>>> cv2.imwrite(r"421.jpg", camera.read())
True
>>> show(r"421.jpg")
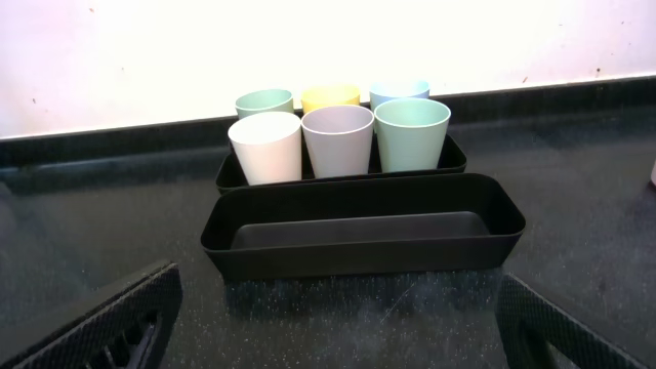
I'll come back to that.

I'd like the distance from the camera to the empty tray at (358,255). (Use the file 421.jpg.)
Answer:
11 inches
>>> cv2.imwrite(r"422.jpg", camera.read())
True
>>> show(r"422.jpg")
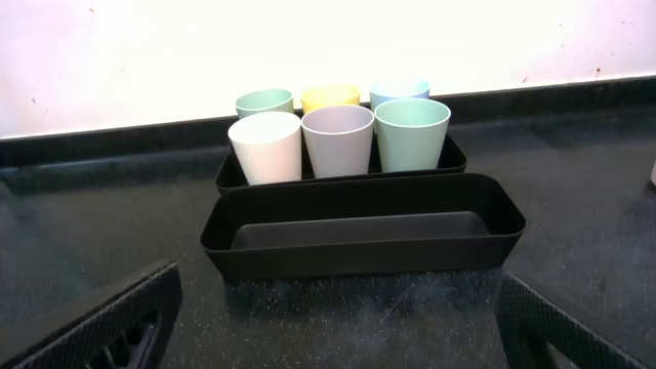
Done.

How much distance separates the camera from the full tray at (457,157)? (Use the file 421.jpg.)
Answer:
14 inches
